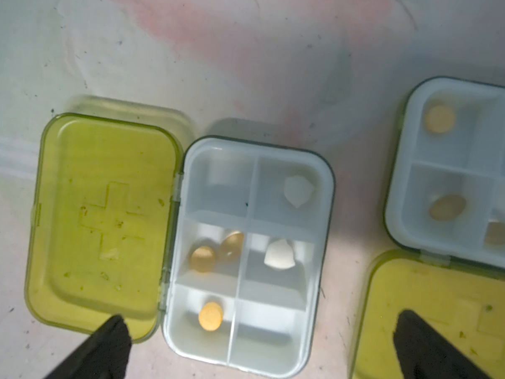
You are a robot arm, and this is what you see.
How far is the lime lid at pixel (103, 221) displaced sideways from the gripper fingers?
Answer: 8.0 cm left
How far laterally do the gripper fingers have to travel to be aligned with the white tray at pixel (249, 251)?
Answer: 0.3 cm left
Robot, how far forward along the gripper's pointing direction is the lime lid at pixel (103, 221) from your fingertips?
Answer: about 5.7 cm
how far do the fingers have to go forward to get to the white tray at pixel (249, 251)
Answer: about 4.5 cm
